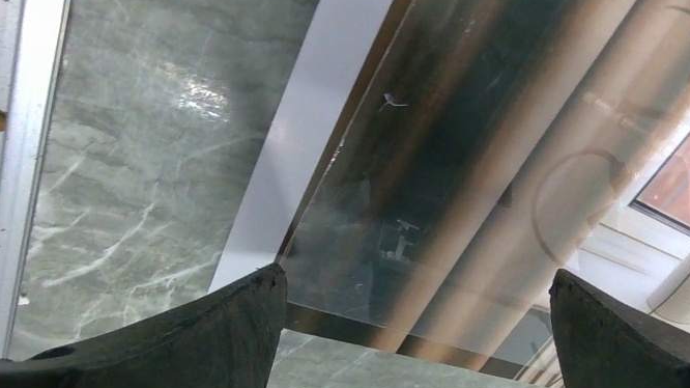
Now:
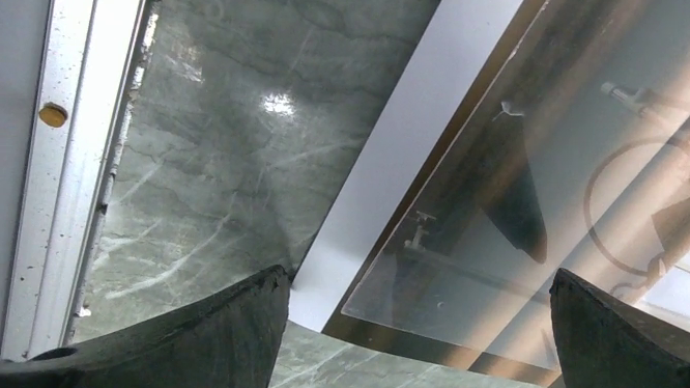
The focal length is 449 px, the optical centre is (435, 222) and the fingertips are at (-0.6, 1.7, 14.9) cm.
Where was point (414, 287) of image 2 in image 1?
[333, 269]
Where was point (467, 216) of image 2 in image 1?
[371, 201]
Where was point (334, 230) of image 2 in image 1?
[249, 217]
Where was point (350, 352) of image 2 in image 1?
[285, 337]
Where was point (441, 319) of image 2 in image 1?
[361, 300]
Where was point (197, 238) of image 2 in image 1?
[125, 226]
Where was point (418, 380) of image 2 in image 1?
[353, 366]
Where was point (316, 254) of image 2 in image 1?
[234, 240]
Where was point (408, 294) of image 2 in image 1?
[328, 276]
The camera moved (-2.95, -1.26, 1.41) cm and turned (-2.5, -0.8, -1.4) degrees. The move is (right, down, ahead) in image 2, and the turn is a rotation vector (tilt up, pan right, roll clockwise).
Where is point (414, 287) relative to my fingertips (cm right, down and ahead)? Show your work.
Match in image 1: (333, 269)
Lens distortion: small
Without the rotation = (333, 269) rotated by (2.5, 0.8, 1.4) degrees = (339, 247)
Shift in x = 339 - 414 = -75 px
Pixels from centre = 339 - 435 = -96 px
Depth = (focal length × move right - pixels from centre × move ahead) / shift = (449 × (-2.95) - (-96) × 1.41) / (-75) = (-1324.55 - (-135.36)) / (-75) = -1189.19 / (-75) = 15.9 cm
Right of the camera = (x - centre x) × depth / focal length = (414 - 435) × 15.9 / 449 = -0.7 cm
Down from the camera = (y - centre y) × depth / focal length = (287 - 222) × 15.9 / 449 = 2.3 cm
From the fingertips = (right, down, depth) - fingertips = (-0.7, 2.3, 15.9) - (-0.6, 1.7, 14.9) = (-0.1, 0.6, 1.0) cm
Between the fingers? yes
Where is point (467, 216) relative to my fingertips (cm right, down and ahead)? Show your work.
Match in image 1: (371, 201)
Lens distortion: small
Without the rotation = (371, 201) rotated by (2.5, 0.8, 1.4) degrees = (378, 180)
Shift in x = 378 - 467 = -89 px
Pixels from centre = 378 - 435 = -57 px
Depth = (focal length × move right - pixels from centre × move ahead) / shift = (449 × (-2.95) - (-57) × 1.41) / (-89) = (-1324.55 - (-80.37)) / (-89) = -1244.18 / (-89) = 14.0 cm
Right of the camera = (x - centre x) × depth / focal length = (467 - 435) × 14.0 / 449 = 1.0 cm
Down from the camera = (y - centre y) × depth / focal length = (216 - 222) × 14.0 / 449 = -0.2 cm
From the fingertips = (right, down, depth) - fingertips = (1.0, -0.2, 14.0) - (-0.6, 1.7, 14.9) = (1.6, -1.9, -0.9) cm
Between the fingers? no
